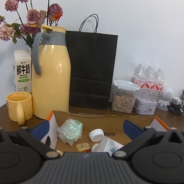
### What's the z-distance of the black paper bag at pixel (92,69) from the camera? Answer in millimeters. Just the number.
471

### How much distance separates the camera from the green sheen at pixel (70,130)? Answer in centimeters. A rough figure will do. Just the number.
26

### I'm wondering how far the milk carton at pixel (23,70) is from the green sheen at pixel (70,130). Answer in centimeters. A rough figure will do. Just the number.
32

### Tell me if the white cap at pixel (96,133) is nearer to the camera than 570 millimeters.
Yes.

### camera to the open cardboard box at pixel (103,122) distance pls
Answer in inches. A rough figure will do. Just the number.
13

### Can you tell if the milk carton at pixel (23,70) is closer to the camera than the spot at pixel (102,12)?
Yes.

